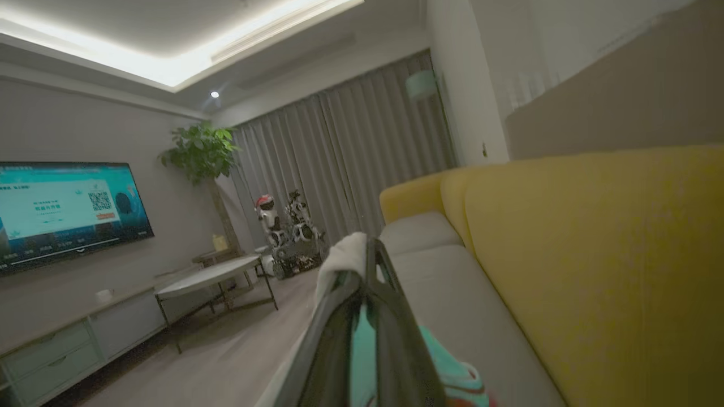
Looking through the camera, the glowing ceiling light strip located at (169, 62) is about 9 feet away.
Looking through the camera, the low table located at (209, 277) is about 6 feet away.
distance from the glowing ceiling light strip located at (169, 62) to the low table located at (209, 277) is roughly 8 feet
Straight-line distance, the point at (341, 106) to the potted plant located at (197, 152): 6 feet.
